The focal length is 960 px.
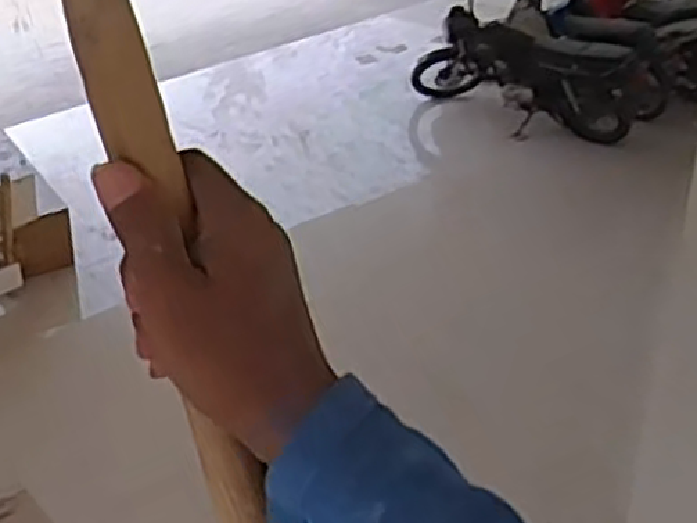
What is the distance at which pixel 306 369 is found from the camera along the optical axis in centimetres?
38.2

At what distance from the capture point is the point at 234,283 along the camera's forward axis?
36.5 cm

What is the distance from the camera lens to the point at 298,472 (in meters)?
0.380

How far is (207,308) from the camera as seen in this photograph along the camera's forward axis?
36.4 cm

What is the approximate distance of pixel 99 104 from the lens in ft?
1.203

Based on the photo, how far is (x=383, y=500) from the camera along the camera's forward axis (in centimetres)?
36.7

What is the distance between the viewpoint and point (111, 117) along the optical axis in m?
0.367

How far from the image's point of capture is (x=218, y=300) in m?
0.364
